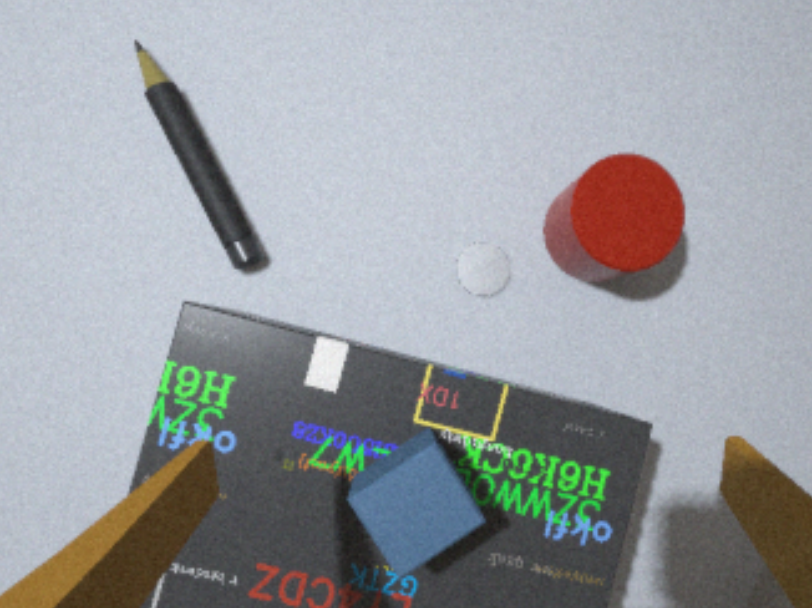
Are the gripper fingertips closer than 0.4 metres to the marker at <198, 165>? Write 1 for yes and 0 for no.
1
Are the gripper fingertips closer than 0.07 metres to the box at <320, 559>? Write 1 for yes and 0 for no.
0
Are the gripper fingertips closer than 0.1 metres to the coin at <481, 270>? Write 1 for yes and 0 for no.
0
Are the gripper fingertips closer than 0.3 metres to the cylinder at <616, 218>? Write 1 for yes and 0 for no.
1
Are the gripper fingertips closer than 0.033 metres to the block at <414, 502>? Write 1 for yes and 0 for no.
0
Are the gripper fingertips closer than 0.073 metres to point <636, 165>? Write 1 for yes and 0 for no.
0
